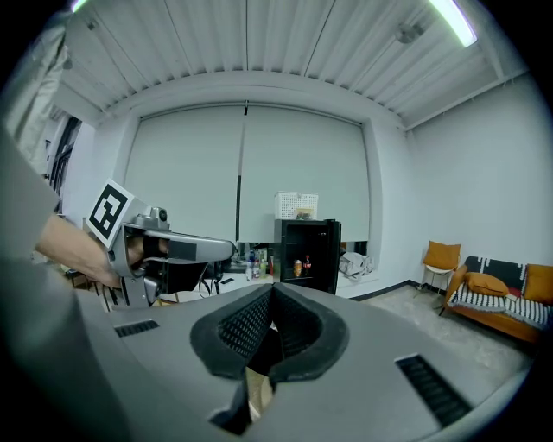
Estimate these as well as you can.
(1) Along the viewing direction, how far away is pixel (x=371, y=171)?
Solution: ~1.54 meters.
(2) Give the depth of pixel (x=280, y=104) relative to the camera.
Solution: ~1.44 meters.
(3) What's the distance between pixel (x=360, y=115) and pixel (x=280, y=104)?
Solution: ~1.21 meters.
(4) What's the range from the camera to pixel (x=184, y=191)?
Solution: ~1.33 meters.
